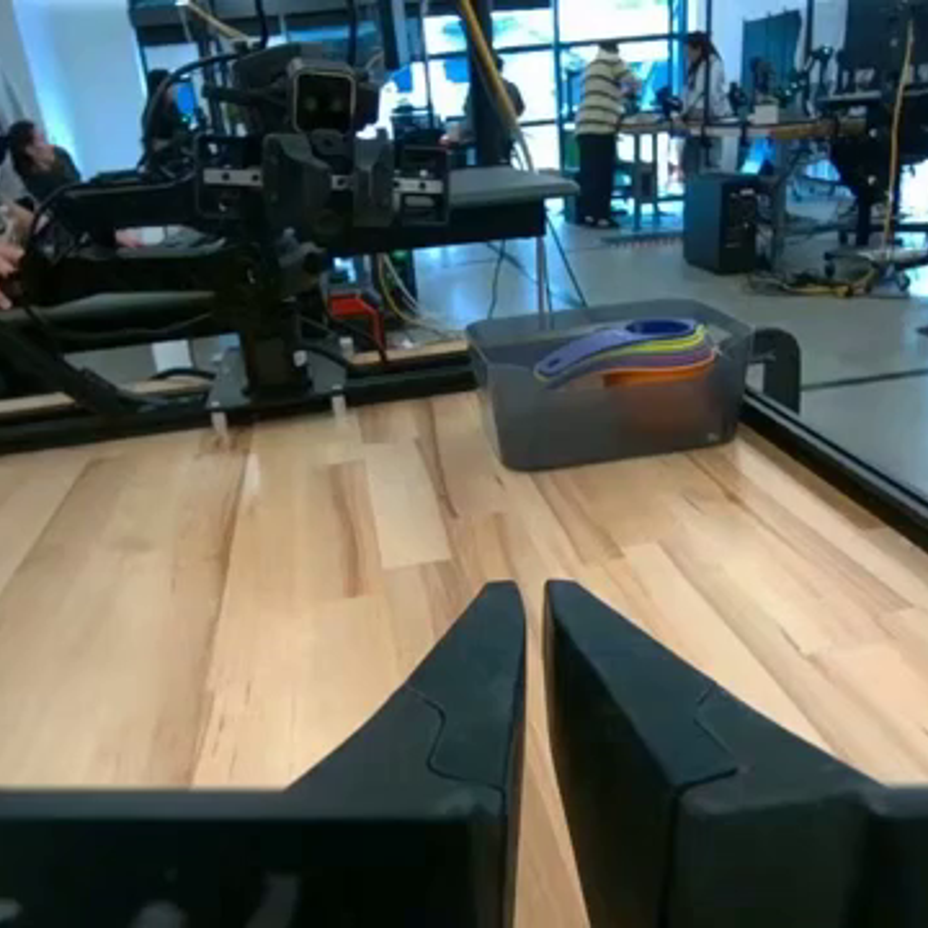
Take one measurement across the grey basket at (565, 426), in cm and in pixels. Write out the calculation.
Actual span ~ 19.5 cm
Opposite edges: (483, 399), (746, 366)
Apparent span = sqrt((746 - 483)**2 + (399 - 366)**2) = 265 px
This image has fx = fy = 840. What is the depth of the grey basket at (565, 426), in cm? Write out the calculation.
Distance from the camera = focal length * actual span / apparent span = 840 * 19.5 / 265 = 61.8 cm
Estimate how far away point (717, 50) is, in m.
4.938
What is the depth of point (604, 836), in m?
0.077
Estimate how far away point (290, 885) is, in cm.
3.5
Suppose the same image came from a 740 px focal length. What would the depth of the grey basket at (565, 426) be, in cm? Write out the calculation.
Distance from the camera = focal length * actual span / apparent span = 740 * 19.5 / 265 = 54.5 cm
